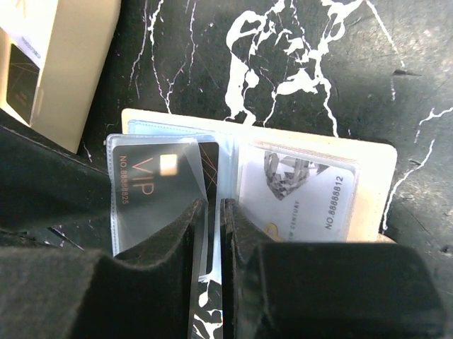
The black card near (24, 72): left or right of the hand?
Easy: left.
What direction, left or right, puts the gripper in line with the pale VIP card near (296, 198)?
Pretty sure it's right.
Determine the axial distance between the fingertips and the black card near (24, 72).
Still 116 millimeters.
